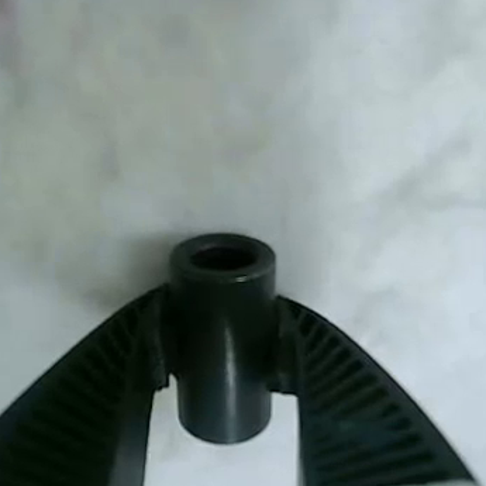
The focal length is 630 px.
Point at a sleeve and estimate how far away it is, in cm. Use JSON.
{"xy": [223, 324], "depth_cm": 12.1}
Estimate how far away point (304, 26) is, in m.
0.114
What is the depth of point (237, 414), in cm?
13.0
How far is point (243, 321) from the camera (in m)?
0.121
